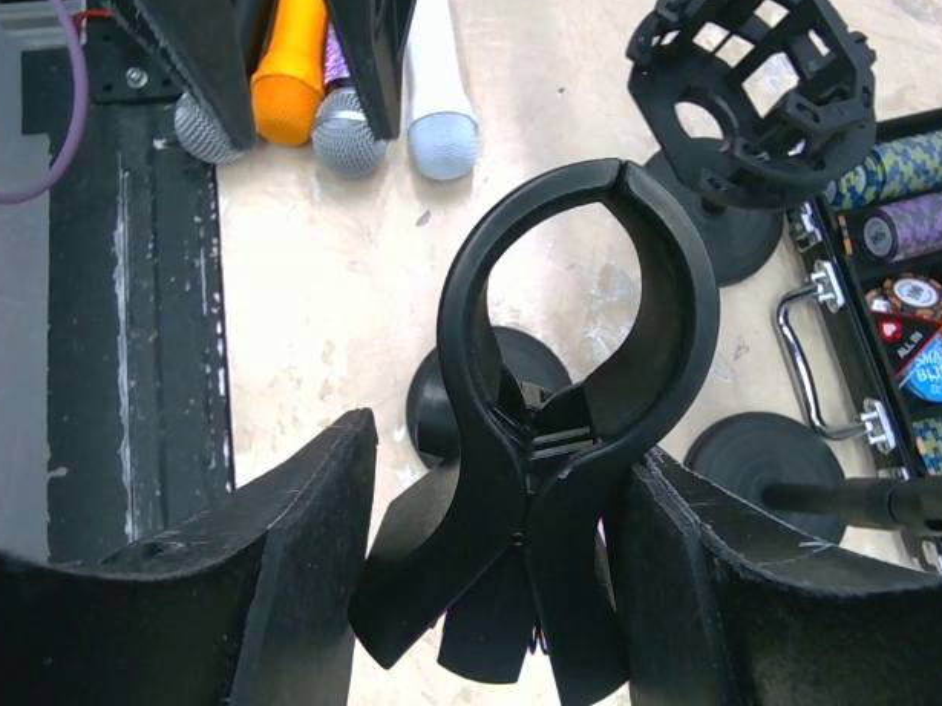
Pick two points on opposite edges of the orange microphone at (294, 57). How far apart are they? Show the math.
Physical size: about 3.7 cm
Edge pixels: (263, 56), (320, 59)
Apparent size = sqrt((320 - 263)^2 + (59 - 56)^2) = 57 px
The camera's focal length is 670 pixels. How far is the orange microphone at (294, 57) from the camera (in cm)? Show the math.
Distance from the camera = focal length * physical size / apparent size = 670 * 3.7 / 57 = 43.5 cm
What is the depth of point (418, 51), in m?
0.46
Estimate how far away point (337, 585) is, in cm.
11.2
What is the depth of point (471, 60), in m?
0.49
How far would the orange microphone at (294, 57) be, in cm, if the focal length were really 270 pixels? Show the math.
Distance from the camera = focal length * physical size / apparent size = 270 * 3.7 / 57 = 17.5 cm
